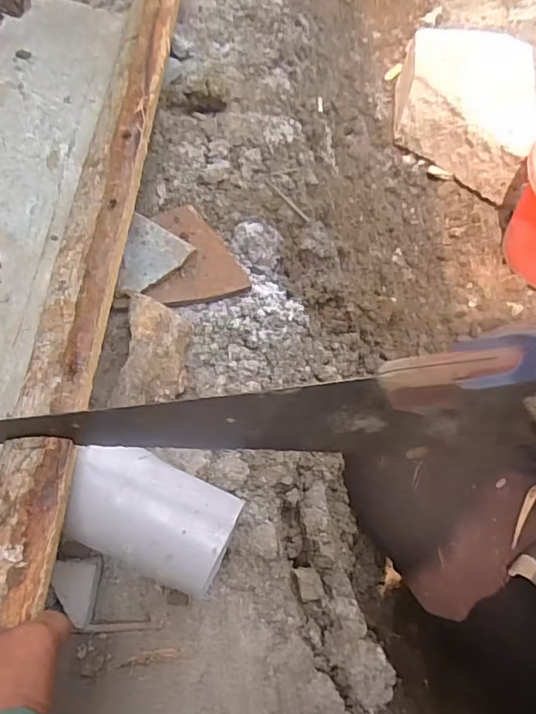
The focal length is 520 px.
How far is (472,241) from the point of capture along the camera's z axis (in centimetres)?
95.3

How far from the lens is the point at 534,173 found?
2.686ft

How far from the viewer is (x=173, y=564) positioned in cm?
37.1

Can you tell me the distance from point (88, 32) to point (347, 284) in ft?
1.485

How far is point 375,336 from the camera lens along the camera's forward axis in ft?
2.379

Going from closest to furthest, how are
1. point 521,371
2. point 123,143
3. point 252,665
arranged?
point 521,371
point 252,665
point 123,143

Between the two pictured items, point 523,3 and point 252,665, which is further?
point 523,3

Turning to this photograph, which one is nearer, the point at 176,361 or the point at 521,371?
the point at 521,371

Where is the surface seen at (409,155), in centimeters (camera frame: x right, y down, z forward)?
(23.9, -34.2, 101.8)

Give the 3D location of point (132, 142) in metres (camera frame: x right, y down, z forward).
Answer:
(-0.138, -0.208, 0.542)

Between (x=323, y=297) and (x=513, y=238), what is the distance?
410 mm

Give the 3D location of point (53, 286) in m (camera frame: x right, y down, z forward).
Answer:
(-0.188, -0.059, 0.447)

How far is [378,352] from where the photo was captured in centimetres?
71.4

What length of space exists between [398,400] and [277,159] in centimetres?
47.9

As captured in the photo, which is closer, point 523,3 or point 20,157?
point 20,157

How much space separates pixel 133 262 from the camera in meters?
0.557

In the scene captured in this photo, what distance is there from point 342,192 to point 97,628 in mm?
656

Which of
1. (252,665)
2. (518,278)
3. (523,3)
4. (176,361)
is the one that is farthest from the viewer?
(523,3)

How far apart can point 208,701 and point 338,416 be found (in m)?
0.277

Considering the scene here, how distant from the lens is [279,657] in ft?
1.401

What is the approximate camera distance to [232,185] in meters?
0.648

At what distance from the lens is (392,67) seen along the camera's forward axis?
1.138 m

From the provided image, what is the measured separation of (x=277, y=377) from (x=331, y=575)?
0.199 meters
